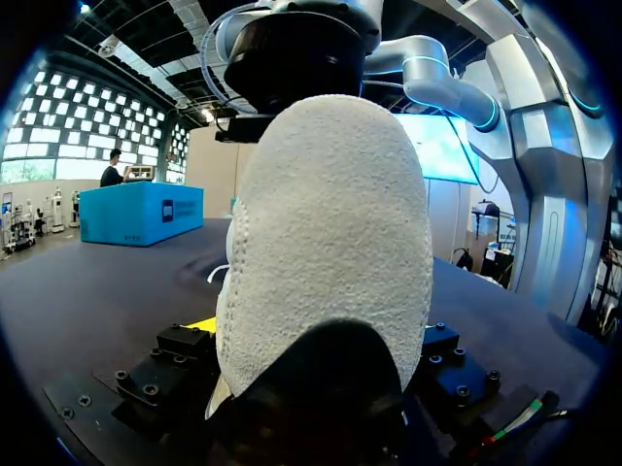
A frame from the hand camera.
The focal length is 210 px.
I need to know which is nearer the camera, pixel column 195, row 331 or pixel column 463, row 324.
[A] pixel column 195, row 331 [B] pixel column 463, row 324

A

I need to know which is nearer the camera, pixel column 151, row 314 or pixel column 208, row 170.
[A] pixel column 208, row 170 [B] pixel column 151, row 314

B

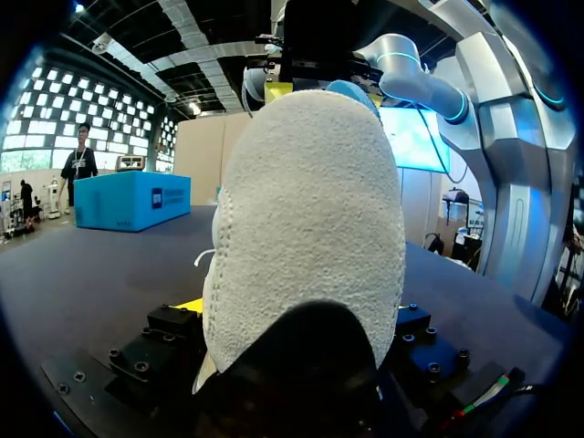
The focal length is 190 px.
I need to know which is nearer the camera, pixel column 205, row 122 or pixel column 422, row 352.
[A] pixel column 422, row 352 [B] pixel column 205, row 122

A

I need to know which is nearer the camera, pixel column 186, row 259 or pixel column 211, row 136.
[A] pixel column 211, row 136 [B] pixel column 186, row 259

B

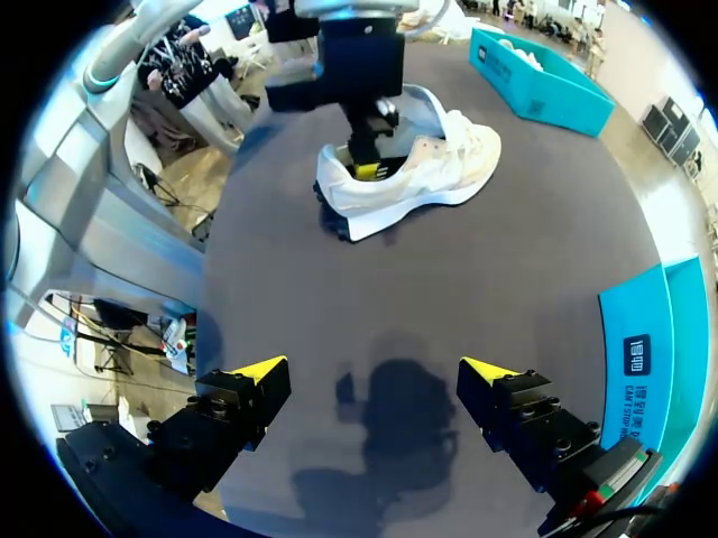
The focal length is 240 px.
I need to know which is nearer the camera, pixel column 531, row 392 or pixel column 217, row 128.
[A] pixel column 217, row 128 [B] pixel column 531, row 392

B

